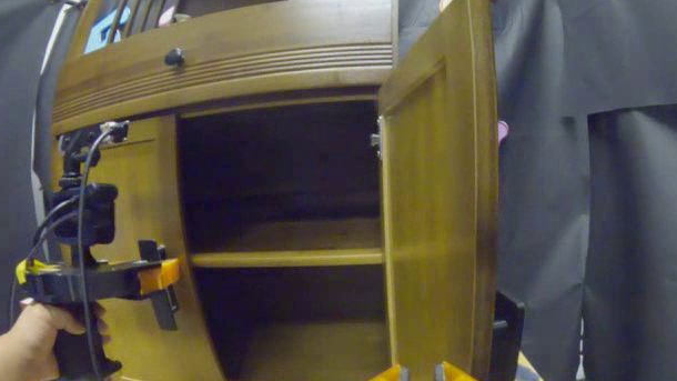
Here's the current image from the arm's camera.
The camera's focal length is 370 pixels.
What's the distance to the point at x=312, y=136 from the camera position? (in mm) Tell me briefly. The point at x=312, y=136 appears at a camera distance of 748 mm.
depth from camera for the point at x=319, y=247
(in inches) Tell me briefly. From the lens, the point at x=319, y=247 is about 19 in away.
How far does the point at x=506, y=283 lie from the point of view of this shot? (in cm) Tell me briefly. The z-distance from the camera to the point at x=506, y=283 is 100 cm.
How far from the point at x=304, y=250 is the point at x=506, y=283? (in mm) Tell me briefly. As the crow flies, the point at x=506, y=283 to the point at x=304, y=250 is 819 mm.
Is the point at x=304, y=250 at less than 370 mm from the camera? No
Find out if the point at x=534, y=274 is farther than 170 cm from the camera No
